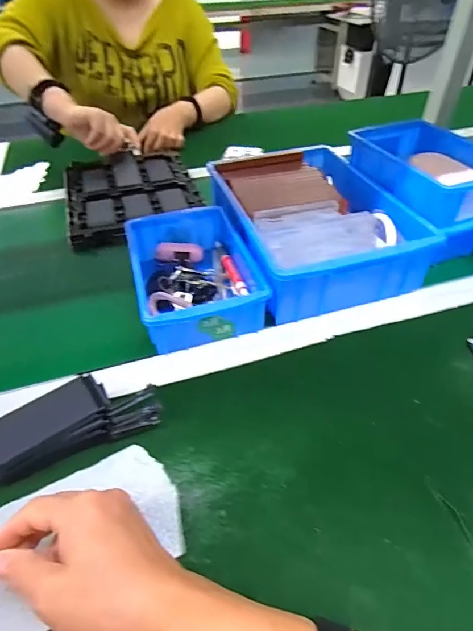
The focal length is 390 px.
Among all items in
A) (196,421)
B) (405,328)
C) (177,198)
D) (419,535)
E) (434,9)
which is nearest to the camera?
(419,535)

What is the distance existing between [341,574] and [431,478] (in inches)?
4.13

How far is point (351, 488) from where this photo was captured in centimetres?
31.0

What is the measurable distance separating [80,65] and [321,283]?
77.4cm

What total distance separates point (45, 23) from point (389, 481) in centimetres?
97.9

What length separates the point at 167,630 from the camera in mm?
197

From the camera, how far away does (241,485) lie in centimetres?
32.0

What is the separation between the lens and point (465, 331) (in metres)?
0.432

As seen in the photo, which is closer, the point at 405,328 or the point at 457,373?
the point at 457,373

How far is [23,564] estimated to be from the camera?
0.737 ft

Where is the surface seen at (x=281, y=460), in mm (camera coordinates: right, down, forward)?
(39, 125, 333)

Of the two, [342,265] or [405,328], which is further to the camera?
[405,328]

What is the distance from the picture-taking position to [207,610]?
0.205 metres

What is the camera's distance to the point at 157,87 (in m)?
0.898

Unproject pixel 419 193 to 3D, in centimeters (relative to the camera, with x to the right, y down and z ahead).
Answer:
(21.8, -14.5, 46.2)

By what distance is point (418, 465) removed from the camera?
12.60 inches

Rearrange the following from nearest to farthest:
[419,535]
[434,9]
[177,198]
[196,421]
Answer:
[419,535]
[196,421]
[177,198]
[434,9]

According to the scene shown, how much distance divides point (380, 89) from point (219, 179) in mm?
1024

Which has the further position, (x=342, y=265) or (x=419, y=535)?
(x=342, y=265)

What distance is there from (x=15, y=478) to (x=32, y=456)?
2.9cm

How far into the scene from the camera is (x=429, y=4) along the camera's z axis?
0.989 metres

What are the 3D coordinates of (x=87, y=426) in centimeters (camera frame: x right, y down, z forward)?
(-12.6, 9.4, 32.8)

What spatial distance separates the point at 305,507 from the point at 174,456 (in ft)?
0.386
